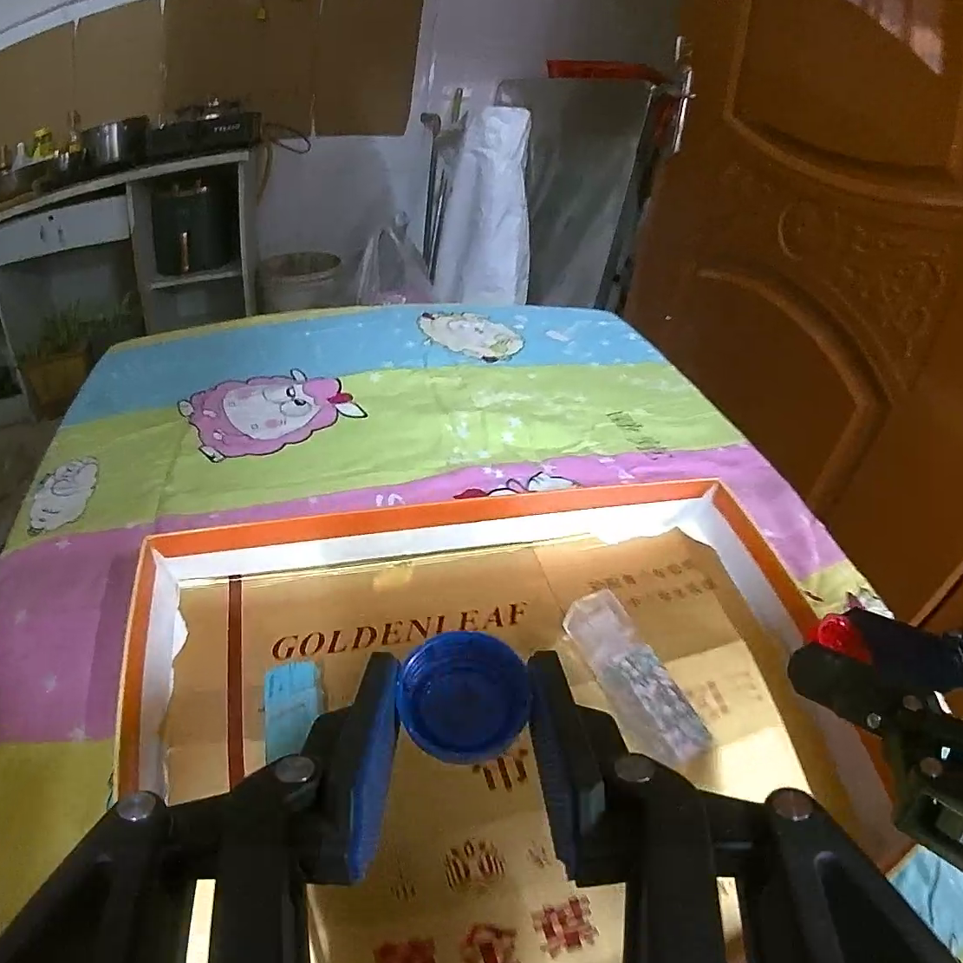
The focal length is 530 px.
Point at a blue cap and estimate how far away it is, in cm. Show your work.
Position in the image: (465, 705)
Edges: (463, 631), (463, 764)
Apparent size = 764 − 631 = 133 px
Real size ≈ 3.0 cm
Depth = focal length × real size ÷ apparent size = 530 × 3.0 ÷ 133 = 12.0 cm
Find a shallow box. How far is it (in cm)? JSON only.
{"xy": [751, 523], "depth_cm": 25.5}
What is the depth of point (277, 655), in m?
0.208
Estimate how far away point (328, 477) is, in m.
0.295
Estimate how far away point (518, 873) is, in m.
0.155
